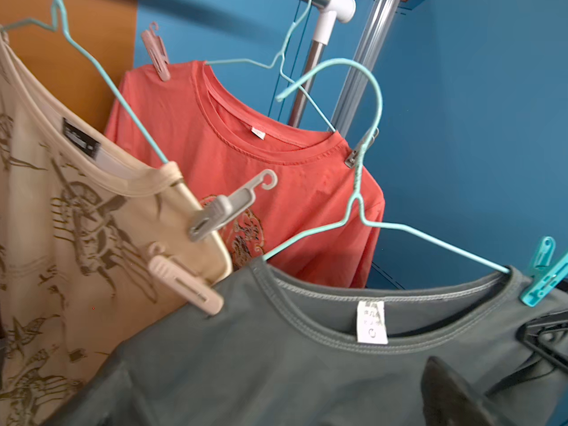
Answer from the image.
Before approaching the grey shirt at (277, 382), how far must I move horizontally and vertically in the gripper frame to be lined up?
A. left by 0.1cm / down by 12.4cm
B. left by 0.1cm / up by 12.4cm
A.
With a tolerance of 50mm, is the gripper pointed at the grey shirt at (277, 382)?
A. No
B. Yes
A.
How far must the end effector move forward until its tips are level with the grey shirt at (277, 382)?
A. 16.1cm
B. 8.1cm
B.
